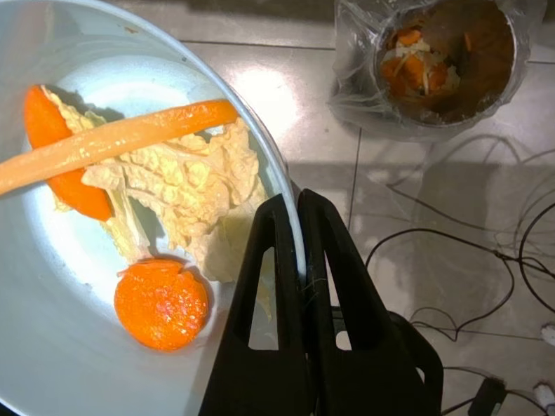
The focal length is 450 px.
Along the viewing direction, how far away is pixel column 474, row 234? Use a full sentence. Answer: Measured from the camera, pixel column 474, row 234 is 40.3 inches away.
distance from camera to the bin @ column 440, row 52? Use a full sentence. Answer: The camera is separated from the bin @ column 440, row 52 by 34.7 inches.
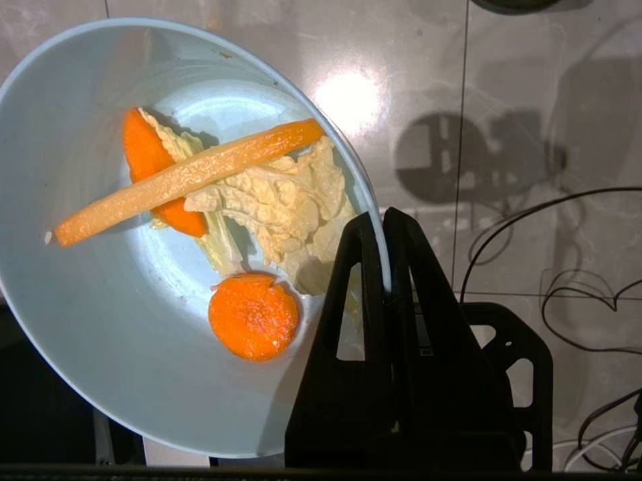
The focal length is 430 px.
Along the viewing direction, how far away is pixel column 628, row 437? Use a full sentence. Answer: Measured from the camera, pixel column 628, row 437 is 31.2 inches away.
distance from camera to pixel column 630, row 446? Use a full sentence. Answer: The camera is separated from pixel column 630, row 446 by 31.3 inches.
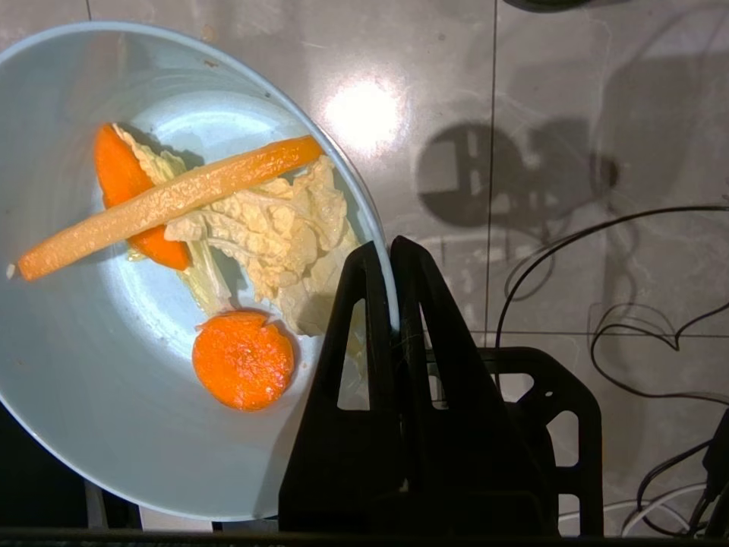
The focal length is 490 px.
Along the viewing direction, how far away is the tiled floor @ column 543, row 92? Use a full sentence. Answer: Measured from the camera, the tiled floor @ column 543, row 92 is 27.2 inches away.
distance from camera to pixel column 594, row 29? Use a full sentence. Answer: The camera is separated from pixel column 594, row 29 by 26.1 inches.
